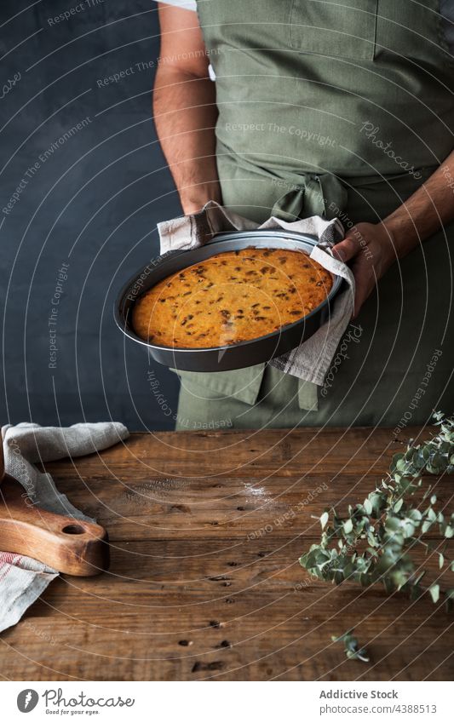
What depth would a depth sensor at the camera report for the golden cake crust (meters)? 1.37 m
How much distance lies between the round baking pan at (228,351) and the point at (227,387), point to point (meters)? 0.38 m
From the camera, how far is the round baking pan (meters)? 1.22 m
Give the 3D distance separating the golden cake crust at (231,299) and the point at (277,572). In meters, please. 0.37 m
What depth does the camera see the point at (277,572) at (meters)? 1.16 m
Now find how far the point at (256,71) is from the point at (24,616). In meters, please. 0.84 m
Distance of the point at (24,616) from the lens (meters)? 1.13 m
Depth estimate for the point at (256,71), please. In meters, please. 1.56 m
